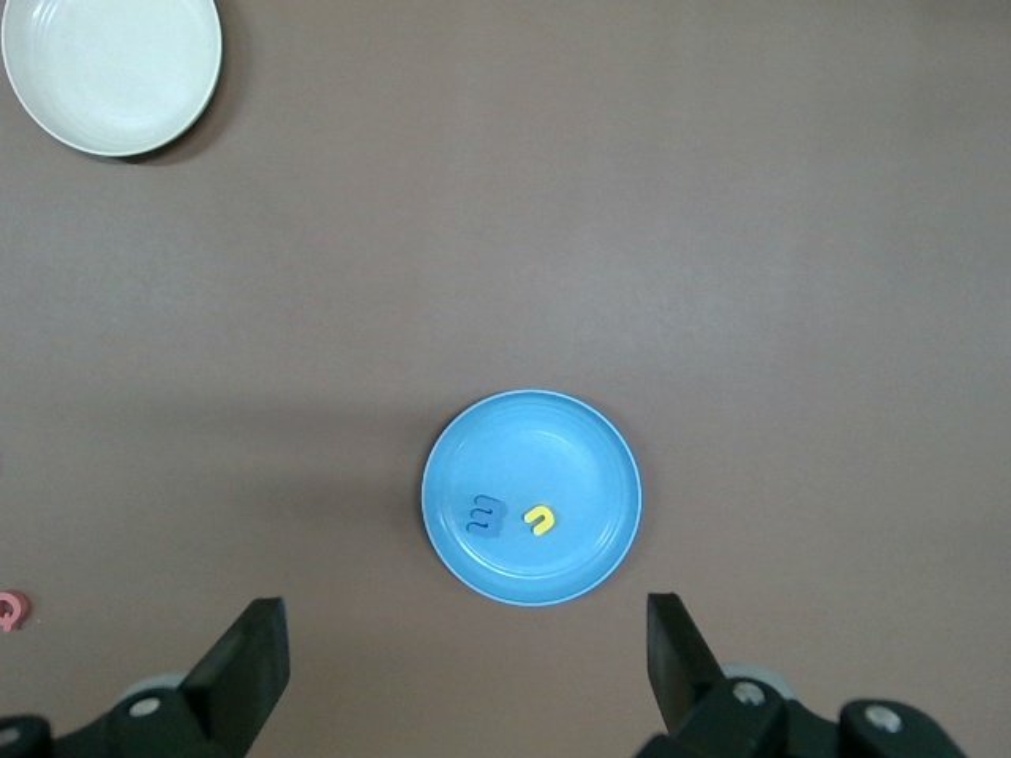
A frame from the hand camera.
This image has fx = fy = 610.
Is the blue plate at (531, 490) more than 0.4 m wide?
A. Yes B. No
=> B
When the cream plate at (114, 75) is moved to the blue plate at (531, 490), does it go right or left in the photo?
A. left B. right
=> B
To place the blue plate at (531, 490) at the cream plate at (114, 75), would a person move it down or up in the picture?
A. up B. down
=> A
